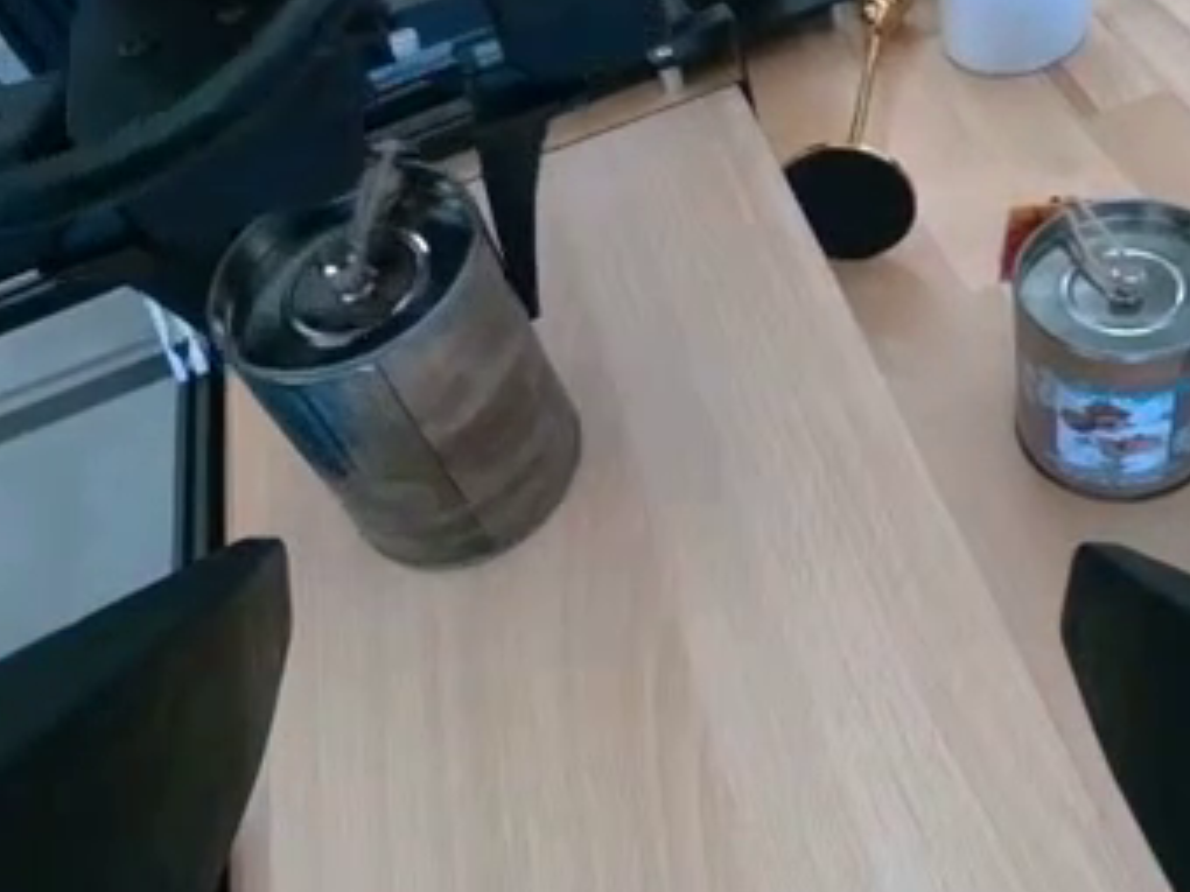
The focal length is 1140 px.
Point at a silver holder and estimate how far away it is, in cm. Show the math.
Position in the image: (404, 386)
Endpoints: (282, 433), (525, 316)
Apparent size = √((525 - 282)² + (433 - 316)²) = 270 px
True size ≈ 7.0 cm
Distance from the camera = focal length · true size / apparent size = 1140 · 7.0 / 270 = 29.6 cm
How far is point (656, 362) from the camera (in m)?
0.358
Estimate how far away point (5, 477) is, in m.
1.917
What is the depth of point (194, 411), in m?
0.627
